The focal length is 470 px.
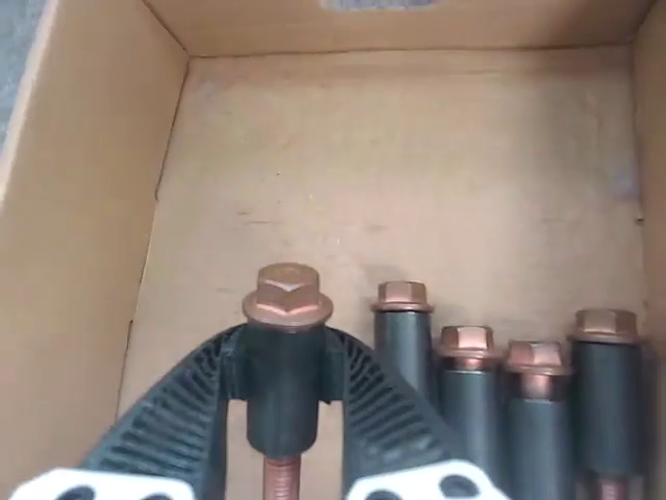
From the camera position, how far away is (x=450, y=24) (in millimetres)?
180

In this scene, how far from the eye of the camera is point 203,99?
218 mm

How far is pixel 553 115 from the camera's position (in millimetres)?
178

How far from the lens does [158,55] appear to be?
20.6 centimetres

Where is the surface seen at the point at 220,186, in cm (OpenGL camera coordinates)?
(-5.2, 2.8, -20.4)

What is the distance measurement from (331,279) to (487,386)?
6.9 centimetres

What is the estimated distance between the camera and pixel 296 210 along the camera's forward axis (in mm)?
192

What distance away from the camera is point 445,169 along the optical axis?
182 mm

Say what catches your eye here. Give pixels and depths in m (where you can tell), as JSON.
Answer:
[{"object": "black sleeve", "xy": [278, 392], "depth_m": 0.108}, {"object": "box floor", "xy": [417, 156], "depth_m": 0.186}, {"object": "cardboard box", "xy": [84, 207], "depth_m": 0.171}, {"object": "copper bolt", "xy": [286, 294]}]

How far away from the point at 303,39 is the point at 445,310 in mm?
128

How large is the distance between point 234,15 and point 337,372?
6.10 inches

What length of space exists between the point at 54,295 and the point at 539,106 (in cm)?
18.8

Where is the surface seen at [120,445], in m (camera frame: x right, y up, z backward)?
(-0.038, -0.034, -0.081)

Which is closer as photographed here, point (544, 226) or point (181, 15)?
point (544, 226)

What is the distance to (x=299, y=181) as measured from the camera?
195 millimetres

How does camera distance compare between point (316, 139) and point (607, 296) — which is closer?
point (607, 296)

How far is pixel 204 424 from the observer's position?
0.287 ft

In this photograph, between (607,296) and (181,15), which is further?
(181,15)
